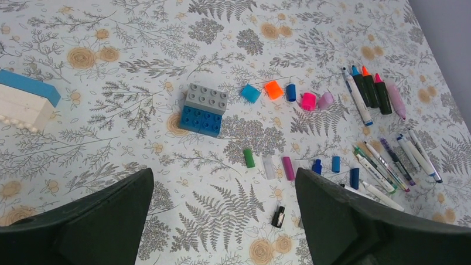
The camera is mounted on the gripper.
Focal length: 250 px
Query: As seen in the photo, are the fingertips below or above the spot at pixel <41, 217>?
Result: In the photo, the fingertips are above the spot at pixel <41, 217>.
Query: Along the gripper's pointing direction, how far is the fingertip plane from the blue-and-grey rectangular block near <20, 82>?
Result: The along-axis distance from the fingertips to the blue-and-grey rectangular block near <20, 82> works out to 18.7 cm.
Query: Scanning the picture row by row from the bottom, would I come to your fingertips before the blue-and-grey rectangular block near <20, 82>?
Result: Yes.
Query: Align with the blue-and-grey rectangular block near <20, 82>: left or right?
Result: Relative to my fingers, the blue-and-grey rectangular block near <20, 82> is on my left.
